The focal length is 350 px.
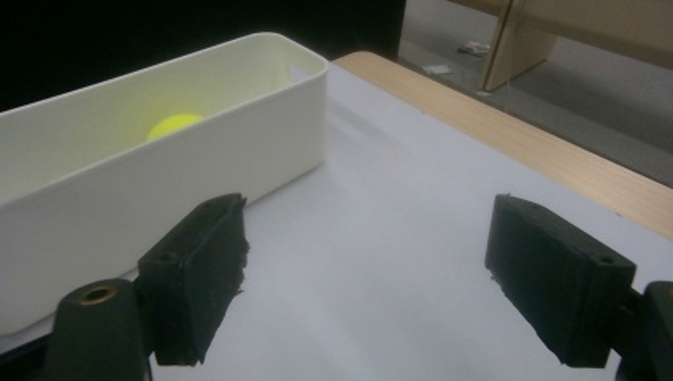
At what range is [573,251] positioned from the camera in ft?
0.224

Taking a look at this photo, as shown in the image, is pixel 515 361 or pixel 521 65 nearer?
pixel 515 361

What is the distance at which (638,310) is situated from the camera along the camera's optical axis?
0.063 meters

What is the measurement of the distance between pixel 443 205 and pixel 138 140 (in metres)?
0.255

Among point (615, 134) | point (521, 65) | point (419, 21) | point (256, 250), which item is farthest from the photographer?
point (419, 21)

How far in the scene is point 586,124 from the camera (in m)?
1.466

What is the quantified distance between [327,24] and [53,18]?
898mm

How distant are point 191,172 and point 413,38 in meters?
2.158

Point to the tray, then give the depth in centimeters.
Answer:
(238, 135), 23.7 centimeters

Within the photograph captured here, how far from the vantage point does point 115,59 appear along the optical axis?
40.53 inches

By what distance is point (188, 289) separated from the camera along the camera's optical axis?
63mm

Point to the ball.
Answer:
(173,124)

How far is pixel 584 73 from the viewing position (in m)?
1.762

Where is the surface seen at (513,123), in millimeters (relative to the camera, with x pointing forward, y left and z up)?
(402, -207, 78)

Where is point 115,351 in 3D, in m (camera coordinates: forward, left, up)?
(0.048, 0.031, -0.023)

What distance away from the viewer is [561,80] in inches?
67.68

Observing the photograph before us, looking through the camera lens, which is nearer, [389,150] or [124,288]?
[124,288]

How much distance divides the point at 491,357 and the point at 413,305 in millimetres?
53

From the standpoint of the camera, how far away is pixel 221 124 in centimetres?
22.3
